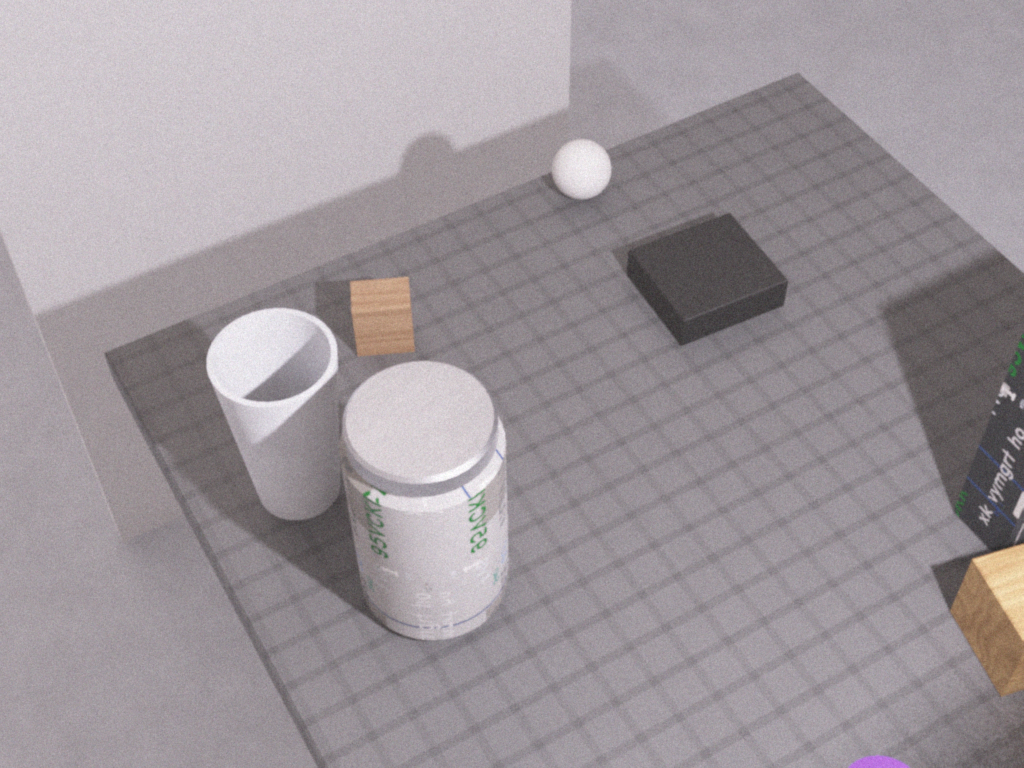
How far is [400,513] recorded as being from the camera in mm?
677

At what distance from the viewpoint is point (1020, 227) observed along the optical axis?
6.142 feet

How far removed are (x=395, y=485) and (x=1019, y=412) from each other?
31.7 centimetres

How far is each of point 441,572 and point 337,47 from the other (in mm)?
683

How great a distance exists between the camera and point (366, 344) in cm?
89.1

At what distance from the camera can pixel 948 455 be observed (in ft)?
2.775

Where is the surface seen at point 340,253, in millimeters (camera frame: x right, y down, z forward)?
(-170, -130, 1444)

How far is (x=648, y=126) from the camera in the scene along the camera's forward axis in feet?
6.581

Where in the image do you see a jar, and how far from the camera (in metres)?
(427,498), 0.673 metres

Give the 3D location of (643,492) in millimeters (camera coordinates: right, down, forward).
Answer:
(75, 62, 831)

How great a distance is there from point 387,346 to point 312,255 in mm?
554

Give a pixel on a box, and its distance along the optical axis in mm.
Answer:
[706,278], 905 mm

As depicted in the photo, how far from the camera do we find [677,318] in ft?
2.921

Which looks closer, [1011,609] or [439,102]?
[1011,609]

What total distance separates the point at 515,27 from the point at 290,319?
671mm

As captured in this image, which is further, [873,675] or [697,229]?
[697,229]

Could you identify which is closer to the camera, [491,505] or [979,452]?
[491,505]

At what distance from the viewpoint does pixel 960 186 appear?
1922 mm

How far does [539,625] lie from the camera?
777 mm
